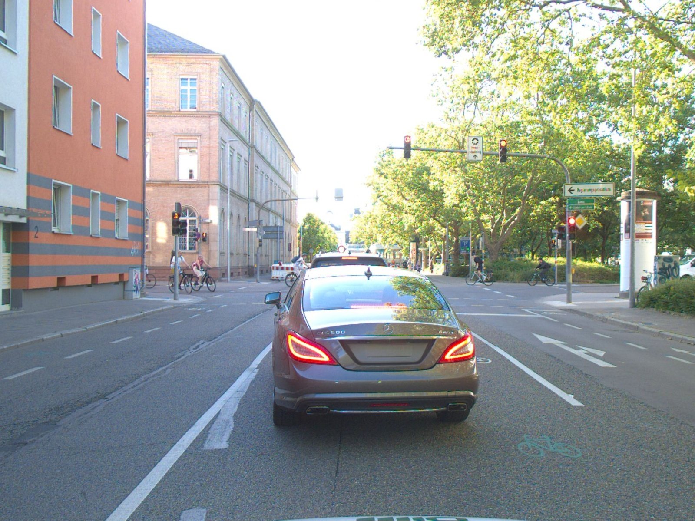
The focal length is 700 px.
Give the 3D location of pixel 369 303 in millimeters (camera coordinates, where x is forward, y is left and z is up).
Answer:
(6063, -193, -354)

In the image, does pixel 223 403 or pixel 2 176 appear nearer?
pixel 223 403

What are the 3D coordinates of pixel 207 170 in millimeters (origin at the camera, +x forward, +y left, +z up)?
(44559, 8800, 5412)

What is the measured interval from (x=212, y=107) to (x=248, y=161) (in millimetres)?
11997

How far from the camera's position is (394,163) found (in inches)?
2848

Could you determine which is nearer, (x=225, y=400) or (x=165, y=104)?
(x=225, y=400)

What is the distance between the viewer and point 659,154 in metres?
46.8

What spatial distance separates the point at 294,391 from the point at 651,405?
4.19 meters

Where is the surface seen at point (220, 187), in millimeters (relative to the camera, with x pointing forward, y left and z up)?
(44750, 8066, 4409)

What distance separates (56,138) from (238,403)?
14.7 meters

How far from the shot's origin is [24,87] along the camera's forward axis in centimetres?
1788

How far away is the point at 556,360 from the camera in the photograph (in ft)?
35.9

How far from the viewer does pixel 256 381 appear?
29.3ft

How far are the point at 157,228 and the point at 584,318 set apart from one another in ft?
102

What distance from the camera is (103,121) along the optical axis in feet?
76.0

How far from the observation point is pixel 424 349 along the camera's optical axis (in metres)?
5.57

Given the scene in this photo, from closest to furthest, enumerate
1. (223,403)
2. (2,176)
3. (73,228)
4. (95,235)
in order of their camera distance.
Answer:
(223,403)
(2,176)
(73,228)
(95,235)

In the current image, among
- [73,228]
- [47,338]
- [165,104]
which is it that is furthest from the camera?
[165,104]

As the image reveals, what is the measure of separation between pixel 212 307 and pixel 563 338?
41.8 ft

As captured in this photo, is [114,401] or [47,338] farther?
[47,338]

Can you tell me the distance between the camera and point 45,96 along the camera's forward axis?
62.4 feet

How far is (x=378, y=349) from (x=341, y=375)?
0.36 m

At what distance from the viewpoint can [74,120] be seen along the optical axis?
68.6 ft
